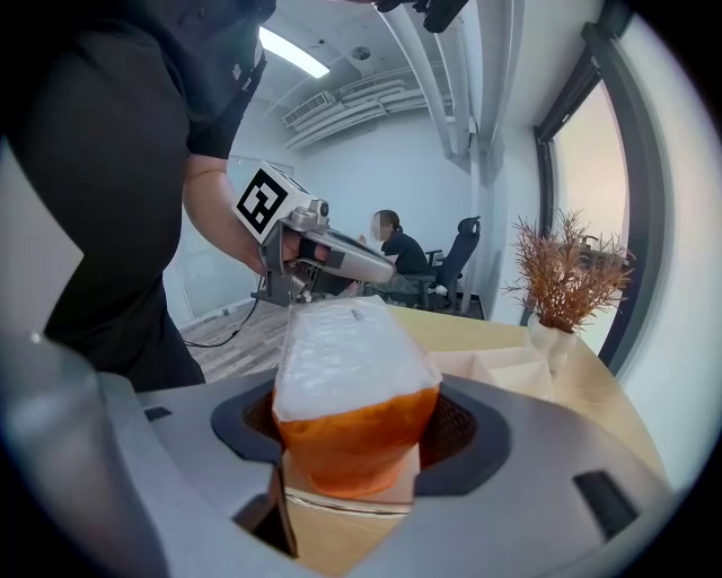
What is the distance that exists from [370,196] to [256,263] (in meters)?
2.78

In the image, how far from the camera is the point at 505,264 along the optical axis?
1078 mm

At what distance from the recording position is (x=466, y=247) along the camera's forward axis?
4.124ft

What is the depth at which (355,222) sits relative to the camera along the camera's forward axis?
2850mm

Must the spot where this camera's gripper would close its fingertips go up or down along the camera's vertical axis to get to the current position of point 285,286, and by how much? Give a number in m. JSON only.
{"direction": "up", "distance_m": 0.052}

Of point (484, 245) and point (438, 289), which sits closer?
point (438, 289)

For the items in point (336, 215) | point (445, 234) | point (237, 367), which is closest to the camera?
point (237, 367)

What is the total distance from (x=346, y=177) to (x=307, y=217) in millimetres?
3071

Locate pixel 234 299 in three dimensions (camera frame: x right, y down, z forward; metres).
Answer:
(-2.047, 0.238, 2.402)

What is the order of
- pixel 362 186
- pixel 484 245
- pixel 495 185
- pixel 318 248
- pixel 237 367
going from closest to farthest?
pixel 318 248 < pixel 237 367 < pixel 495 185 < pixel 484 245 < pixel 362 186

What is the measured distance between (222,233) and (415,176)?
268.6cm

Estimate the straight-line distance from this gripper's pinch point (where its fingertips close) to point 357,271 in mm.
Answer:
97

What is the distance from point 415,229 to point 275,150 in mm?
2931

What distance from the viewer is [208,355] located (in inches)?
50.96

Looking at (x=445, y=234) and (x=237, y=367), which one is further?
(x=445, y=234)

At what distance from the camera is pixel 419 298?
140.8 cm

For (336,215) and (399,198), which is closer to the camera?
(399,198)

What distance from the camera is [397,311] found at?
0.49 metres

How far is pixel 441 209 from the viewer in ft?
7.12

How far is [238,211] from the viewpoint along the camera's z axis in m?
0.16

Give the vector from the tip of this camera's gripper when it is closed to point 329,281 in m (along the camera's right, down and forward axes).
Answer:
(-0.037, -0.058, 0.137)

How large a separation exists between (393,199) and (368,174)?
0.60m

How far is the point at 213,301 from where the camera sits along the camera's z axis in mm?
2122

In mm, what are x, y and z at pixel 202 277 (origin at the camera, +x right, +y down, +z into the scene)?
(-2280, -114, 1950)

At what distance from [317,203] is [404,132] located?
2.95 metres

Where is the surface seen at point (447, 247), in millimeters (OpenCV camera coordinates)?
(1257, -540, 2293)

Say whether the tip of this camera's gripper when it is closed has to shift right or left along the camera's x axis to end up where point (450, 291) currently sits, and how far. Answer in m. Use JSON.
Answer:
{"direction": "right", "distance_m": 0.791}
